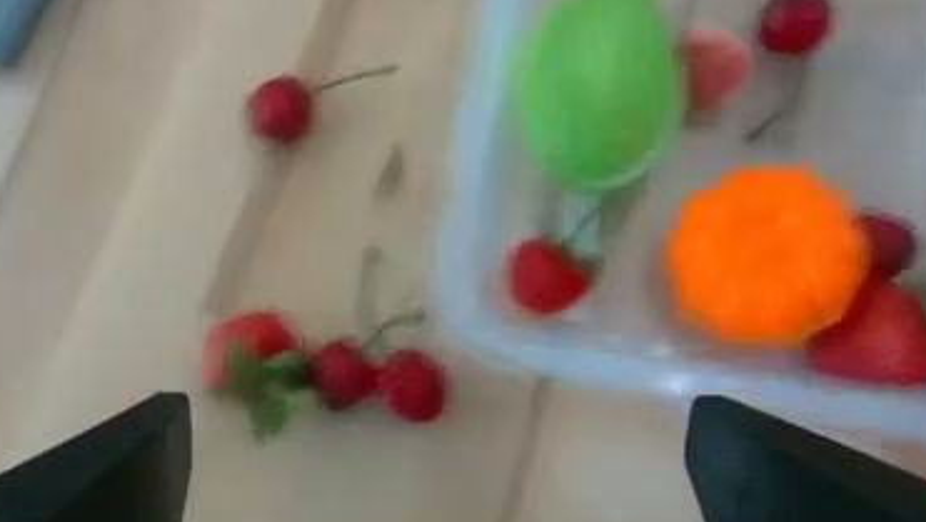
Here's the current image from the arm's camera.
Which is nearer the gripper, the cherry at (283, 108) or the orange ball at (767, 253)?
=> That's the orange ball.
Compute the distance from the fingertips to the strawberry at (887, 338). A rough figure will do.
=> approx 17 cm
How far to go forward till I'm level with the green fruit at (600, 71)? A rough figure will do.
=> Around 14 cm forward.
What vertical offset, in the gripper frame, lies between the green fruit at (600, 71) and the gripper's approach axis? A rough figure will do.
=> Shift 3 cm up to line up.
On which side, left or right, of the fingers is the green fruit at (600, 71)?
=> That's right.
